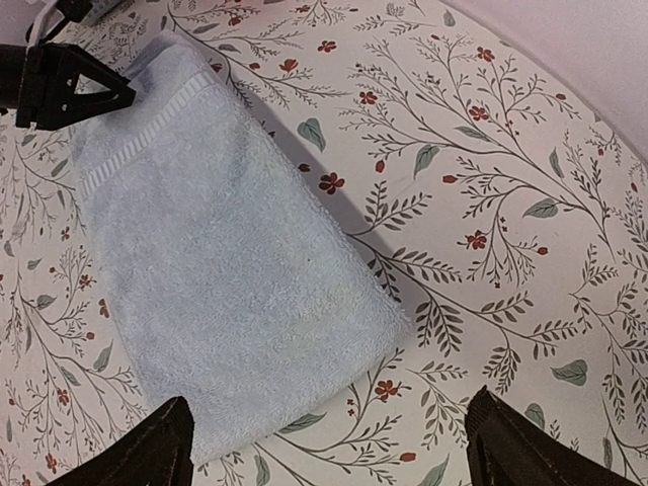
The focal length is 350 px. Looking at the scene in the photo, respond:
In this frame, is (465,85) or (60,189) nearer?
(465,85)

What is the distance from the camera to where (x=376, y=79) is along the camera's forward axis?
0.860ft

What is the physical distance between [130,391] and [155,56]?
31.2cm

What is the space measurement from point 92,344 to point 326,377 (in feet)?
0.62

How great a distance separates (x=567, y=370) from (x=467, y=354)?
3.06 inches

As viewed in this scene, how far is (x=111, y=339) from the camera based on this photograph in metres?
0.22

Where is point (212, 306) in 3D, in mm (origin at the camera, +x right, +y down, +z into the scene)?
(-76, 44, 221)

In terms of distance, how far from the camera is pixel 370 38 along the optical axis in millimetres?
278

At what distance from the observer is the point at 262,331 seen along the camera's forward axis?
0.21 m

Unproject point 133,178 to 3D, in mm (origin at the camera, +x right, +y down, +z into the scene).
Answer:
(-165, -53, 262)

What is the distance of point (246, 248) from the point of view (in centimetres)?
23.0

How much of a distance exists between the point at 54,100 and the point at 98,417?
0.25 m

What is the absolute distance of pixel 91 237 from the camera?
0.824ft

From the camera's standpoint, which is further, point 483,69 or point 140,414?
point 483,69

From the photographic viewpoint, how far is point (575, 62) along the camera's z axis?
0.23 metres

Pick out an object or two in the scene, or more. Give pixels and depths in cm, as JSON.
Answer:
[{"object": "towel", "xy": [224, 285], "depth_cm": 22.5}]

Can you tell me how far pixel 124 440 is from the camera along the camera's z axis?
6.4cm

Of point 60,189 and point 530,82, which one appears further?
point 60,189
